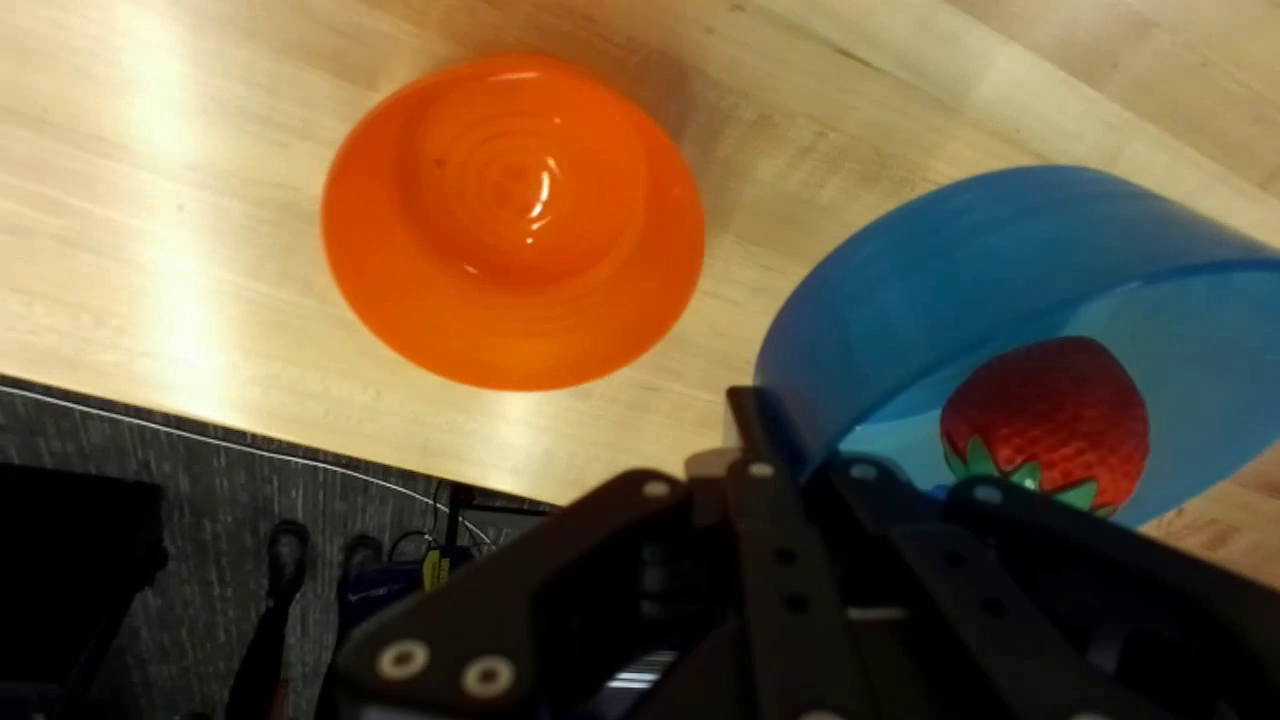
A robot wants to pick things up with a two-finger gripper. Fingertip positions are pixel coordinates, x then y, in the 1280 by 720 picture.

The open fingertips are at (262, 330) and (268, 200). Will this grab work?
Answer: No

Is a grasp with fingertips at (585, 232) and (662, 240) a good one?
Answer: No

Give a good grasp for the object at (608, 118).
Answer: [[529, 224], [714, 247]]

